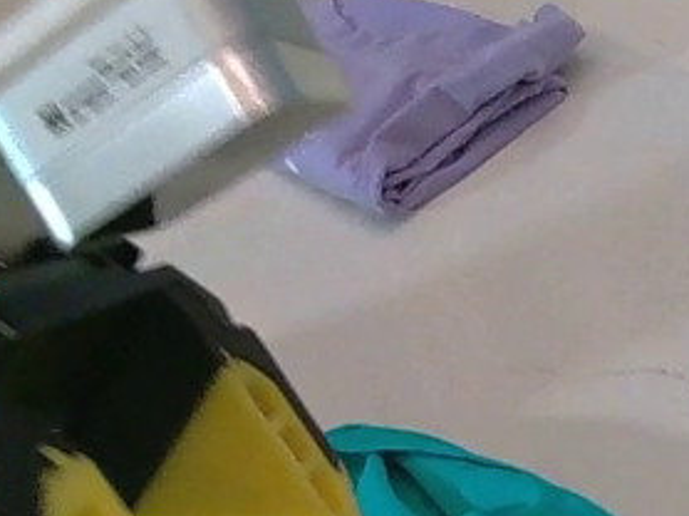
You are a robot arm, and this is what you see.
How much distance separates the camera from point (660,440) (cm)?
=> 35.6 centimeters
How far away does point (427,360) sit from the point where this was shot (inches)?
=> 17.0 inches
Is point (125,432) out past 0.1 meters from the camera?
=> Yep
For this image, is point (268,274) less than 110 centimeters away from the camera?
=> Yep
